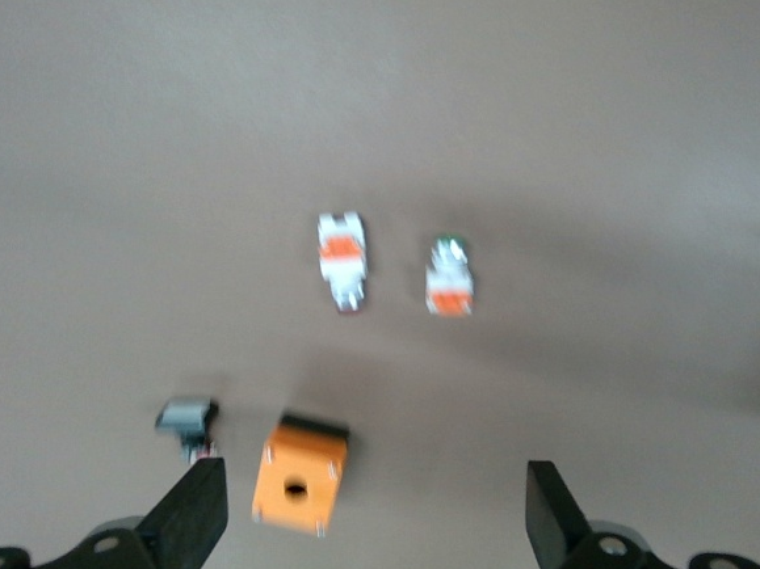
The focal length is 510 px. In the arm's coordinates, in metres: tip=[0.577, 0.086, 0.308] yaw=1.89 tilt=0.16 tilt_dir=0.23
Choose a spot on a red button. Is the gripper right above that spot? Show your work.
Red button: at (341, 251)
Spot straight below the gripper: (401, 280)
Error right in the picture: about -0.050 m
Error up in the picture: about 0.032 m
Picture right, in the arm's axes = (cos(yaw), sin(yaw)) = (cos(1.89), sin(1.89)) = (-0.314, 0.949)
Picture up, in the arm's axes = (-sin(yaw), cos(yaw)) = (-0.949, -0.314)
Move = error right * picture right + error up * picture up = -0.050 * (-0.314, 0.949) + 0.032 * (-0.949, -0.314) = (-0.015, -0.057) m
Target = tip + move = (0.577, 0.086) + (-0.015, -0.057) = (0.562, 0.029) m
Distance to move = sqrt((-0.015)^2 + (-0.057)^2) = 0.059 m
Lined up (within 0.02 m)? 0.059 >= 0.02, so no
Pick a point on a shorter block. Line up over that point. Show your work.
Shorter block: at (448, 275)
Spot straight below the gripper: (401, 280)
Error right in the picture: about 0.040 m
Error up in the picture: about 0.010 m
Picture right, in the arm's axes = (cos(yaw), sin(yaw)) = (cos(1.89), sin(1.89)) = (-0.314, 0.949)
Picture up, in the arm's axes = (-sin(yaw), cos(yaw)) = (-0.949, -0.314)
Move = error right * picture right + error up * picture up = 0.040 * (-0.314, 0.949) + 0.010 * (-0.949, -0.314) = (-0.022, 0.035) m
Target = tip + move = (0.577, 0.086) + (-0.022, 0.035) = (0.555, 0.121) m
Distance to move = sqrt((-0.022)^2 + 0.035^2) = 0.041 m
Lined up to begin with (within 0.02 m)? 0.041 >= 0.02, so no
